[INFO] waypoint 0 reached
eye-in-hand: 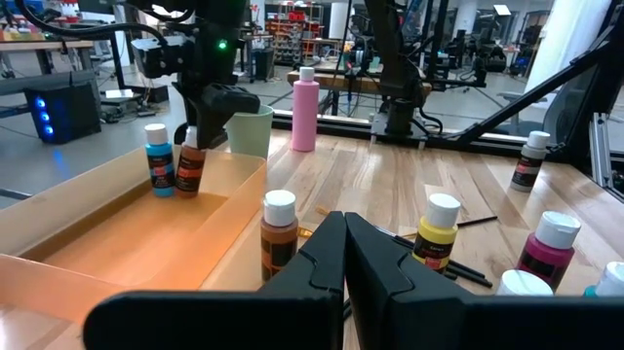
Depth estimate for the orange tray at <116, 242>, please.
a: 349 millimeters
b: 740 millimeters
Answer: a
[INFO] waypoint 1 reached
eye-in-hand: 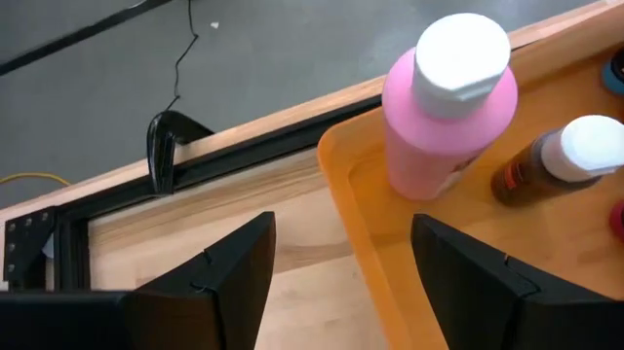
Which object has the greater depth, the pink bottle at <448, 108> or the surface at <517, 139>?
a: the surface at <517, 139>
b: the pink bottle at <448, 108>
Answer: a
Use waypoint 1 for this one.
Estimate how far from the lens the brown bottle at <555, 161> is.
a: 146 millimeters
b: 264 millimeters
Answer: a
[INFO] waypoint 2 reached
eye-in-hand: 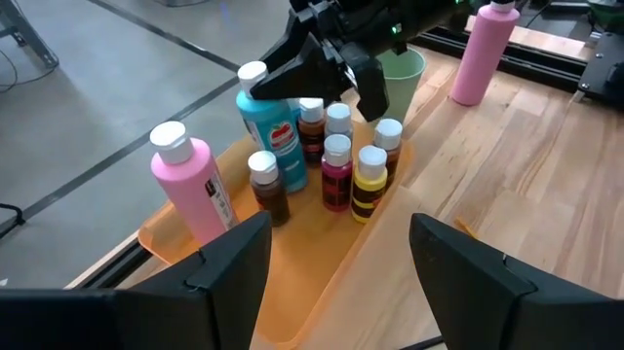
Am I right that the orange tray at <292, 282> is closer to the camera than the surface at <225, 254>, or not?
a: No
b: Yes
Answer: a
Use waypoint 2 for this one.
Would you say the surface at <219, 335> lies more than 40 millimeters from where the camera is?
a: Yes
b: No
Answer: a
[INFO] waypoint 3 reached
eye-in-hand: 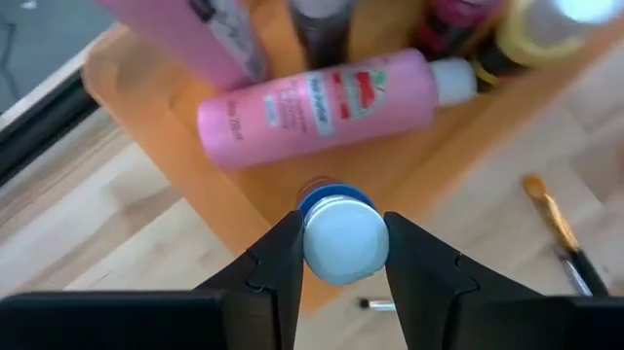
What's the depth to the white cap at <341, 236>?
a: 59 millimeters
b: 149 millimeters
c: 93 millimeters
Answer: c
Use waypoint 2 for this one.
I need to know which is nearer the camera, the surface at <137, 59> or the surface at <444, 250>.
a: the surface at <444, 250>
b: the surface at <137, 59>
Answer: a
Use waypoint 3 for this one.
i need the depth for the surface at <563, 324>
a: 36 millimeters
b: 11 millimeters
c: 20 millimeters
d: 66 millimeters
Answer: a
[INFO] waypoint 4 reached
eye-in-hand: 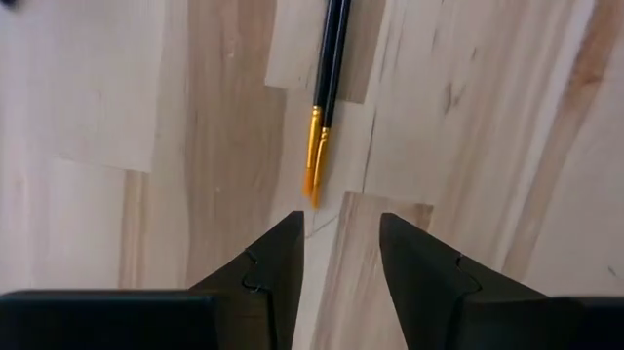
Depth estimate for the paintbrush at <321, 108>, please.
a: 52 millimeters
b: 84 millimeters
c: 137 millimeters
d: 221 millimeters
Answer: c
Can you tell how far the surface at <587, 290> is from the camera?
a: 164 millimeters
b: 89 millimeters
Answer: a
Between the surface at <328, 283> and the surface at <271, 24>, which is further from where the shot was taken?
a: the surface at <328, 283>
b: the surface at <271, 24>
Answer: a
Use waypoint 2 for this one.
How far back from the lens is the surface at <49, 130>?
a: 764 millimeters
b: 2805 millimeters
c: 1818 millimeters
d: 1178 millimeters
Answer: c
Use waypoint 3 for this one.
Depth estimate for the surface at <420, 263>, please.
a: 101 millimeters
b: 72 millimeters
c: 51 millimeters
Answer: b
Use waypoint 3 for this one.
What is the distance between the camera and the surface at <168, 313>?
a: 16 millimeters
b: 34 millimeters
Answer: b
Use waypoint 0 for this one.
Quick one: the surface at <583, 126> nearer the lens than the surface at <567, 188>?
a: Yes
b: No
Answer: b
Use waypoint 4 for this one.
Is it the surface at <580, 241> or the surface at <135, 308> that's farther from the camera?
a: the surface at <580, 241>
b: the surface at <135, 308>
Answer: a
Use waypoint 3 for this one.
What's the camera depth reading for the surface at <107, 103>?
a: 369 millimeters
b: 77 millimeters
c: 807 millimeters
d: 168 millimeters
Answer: d
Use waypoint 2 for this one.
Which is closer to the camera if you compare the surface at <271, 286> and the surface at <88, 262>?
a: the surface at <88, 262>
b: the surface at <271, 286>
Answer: b
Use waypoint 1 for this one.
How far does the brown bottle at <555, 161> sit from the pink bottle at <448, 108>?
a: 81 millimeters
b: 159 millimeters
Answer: a
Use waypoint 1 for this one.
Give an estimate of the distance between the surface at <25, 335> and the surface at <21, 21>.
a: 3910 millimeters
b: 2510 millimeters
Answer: b
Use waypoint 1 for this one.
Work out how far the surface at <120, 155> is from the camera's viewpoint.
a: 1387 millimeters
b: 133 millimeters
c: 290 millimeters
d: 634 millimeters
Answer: a
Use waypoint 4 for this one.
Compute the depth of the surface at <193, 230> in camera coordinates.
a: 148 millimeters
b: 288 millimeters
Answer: a
